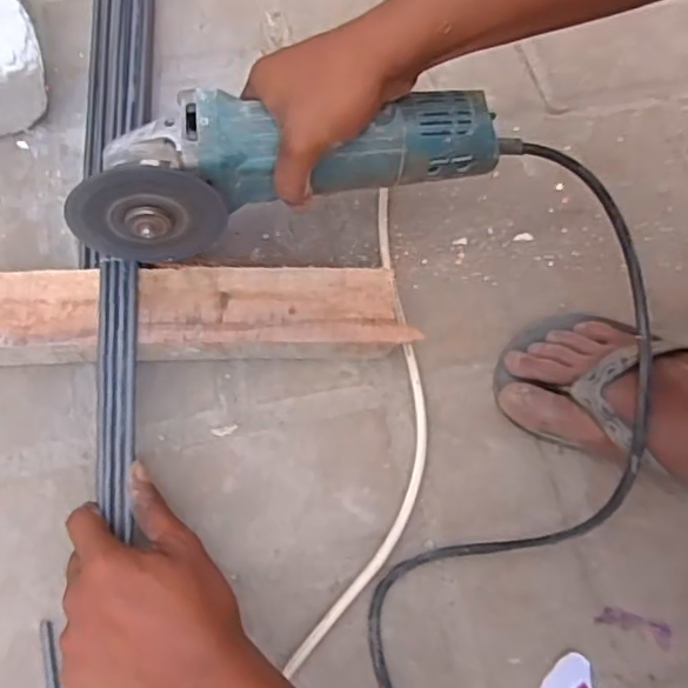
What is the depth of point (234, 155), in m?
0.407
